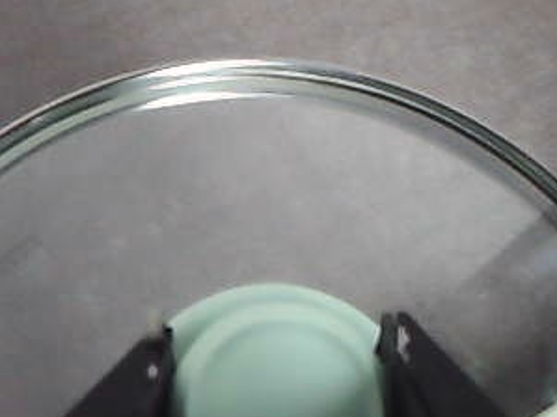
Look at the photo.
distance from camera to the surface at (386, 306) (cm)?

approx. 40.6 cm

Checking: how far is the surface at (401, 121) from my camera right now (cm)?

approx. 17.4 cm

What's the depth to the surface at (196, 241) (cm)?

approx. 40.8 cm

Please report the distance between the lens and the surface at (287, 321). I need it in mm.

approx. 109 mm

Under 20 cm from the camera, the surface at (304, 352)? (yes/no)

yes

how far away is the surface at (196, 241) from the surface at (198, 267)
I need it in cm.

approx. 1.3 cm

